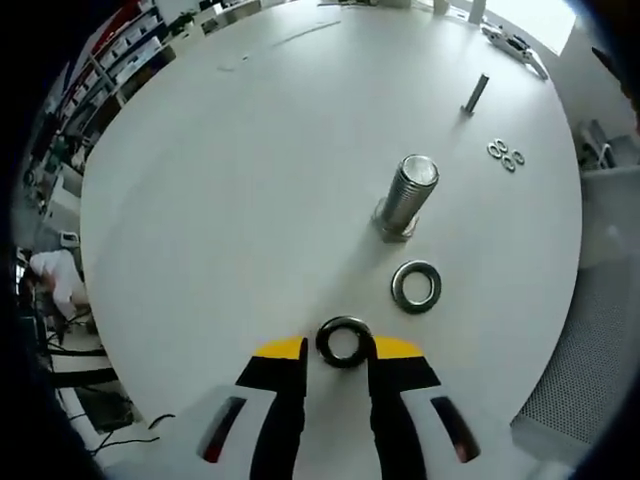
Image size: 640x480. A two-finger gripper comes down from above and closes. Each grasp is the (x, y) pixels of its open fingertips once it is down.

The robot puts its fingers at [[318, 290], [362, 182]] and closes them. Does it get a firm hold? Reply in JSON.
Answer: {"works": false, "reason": "slips"}

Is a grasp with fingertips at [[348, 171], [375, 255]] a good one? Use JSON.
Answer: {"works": false, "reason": "slips"}

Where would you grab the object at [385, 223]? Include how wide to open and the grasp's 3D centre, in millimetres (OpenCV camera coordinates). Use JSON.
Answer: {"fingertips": [[388, 163], [418, 243]], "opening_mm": 52, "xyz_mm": [38, -24, 113]}

